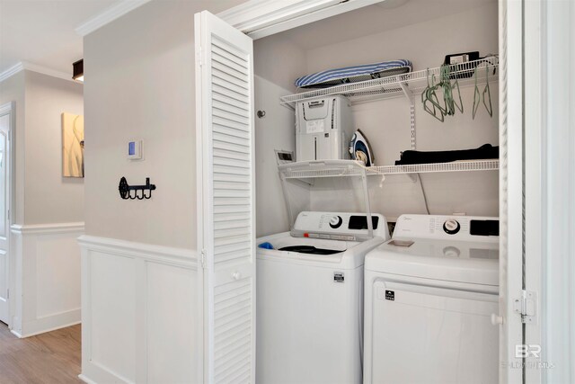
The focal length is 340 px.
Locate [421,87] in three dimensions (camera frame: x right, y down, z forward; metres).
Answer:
(0.86, -0.67, 2.17)

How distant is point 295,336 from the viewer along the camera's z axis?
172 centimetres

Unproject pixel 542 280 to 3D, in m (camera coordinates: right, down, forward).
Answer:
(0.66, 0.23, 0.88)

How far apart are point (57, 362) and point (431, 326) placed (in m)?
2.71

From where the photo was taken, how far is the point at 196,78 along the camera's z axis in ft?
4.54

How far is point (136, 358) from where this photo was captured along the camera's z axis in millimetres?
1968

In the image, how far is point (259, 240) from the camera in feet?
6.57

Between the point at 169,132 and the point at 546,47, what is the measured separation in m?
1.63

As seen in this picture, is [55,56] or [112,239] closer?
[112,239]

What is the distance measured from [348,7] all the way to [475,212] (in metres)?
1.44

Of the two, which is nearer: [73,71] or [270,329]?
[270,329]

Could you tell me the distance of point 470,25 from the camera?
2.09 meters

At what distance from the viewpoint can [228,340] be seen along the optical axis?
4.91 feet

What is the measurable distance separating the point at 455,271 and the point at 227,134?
3.66 ft

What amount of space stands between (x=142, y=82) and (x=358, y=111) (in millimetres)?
1453

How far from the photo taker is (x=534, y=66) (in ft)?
2.83

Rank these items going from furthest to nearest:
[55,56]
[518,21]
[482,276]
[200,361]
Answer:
[55,56] > [200,361] > [482,276] > [518,21]

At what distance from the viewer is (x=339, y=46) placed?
2555 mm

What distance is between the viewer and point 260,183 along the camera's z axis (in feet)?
6.96

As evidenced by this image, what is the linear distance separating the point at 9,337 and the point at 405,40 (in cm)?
406

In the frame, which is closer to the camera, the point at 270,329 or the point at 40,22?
the point at 270,329

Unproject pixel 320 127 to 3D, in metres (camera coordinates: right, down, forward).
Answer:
(0.22, -0.43, 2.24)

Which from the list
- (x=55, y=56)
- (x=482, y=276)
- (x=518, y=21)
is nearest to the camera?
(x=518, y=21)
